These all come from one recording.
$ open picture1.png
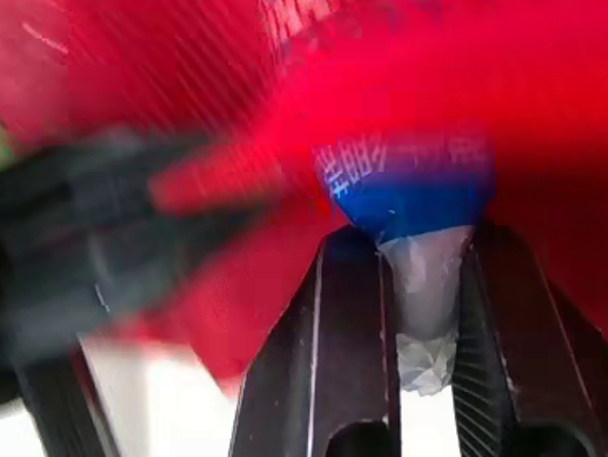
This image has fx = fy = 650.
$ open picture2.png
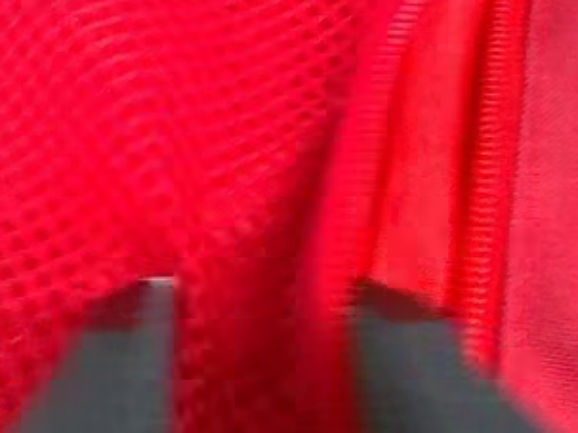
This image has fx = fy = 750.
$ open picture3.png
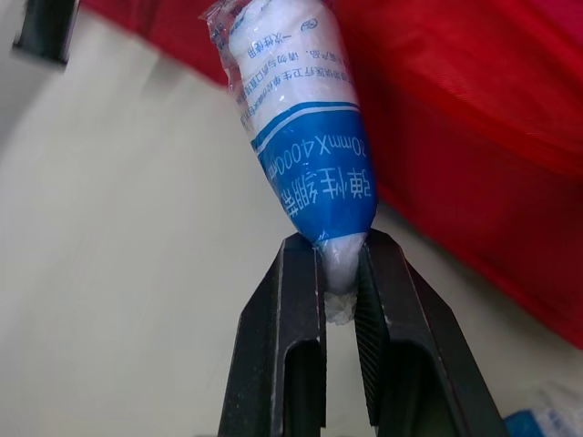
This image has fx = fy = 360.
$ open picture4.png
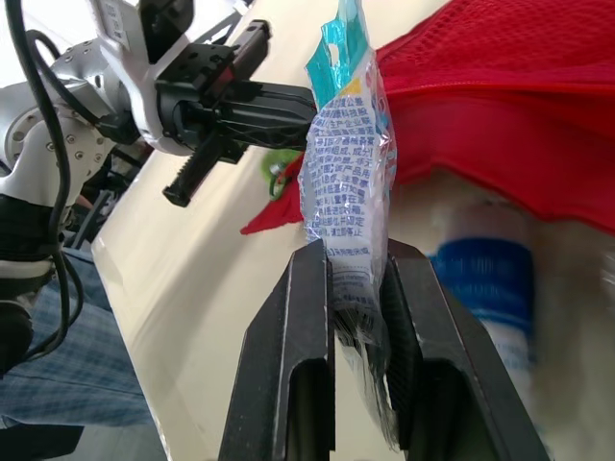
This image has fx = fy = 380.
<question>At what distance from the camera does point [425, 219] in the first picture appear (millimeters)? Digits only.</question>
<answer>74</answer>
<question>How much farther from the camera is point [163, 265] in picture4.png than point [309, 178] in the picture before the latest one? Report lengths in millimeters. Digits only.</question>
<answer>290</answer>
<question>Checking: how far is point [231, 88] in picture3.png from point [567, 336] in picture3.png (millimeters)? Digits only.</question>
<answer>103</answer>
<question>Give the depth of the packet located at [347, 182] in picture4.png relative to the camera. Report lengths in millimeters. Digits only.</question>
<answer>81</answer>
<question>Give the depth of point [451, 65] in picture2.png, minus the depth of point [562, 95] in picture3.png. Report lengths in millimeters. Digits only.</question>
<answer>34</answer>
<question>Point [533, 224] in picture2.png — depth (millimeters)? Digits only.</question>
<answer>110</answer>
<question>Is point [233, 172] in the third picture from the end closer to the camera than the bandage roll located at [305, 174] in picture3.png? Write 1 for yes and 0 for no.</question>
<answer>0</answer>
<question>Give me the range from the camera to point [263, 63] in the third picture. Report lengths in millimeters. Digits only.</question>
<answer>85</answer>
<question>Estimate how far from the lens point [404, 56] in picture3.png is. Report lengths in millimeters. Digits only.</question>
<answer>96</answer>
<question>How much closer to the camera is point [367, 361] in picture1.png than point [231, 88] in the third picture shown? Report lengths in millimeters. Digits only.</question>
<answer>31</answer>
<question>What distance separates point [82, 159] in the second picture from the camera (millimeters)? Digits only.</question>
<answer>103</answer>
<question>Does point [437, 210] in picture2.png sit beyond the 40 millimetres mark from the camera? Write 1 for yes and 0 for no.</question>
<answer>1</answer>
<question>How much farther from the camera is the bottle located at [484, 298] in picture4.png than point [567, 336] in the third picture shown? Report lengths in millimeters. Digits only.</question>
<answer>45</answer>
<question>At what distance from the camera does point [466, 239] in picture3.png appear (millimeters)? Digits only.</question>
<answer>90</answer>
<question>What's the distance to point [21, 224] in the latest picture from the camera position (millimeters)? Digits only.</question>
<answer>234</answer>
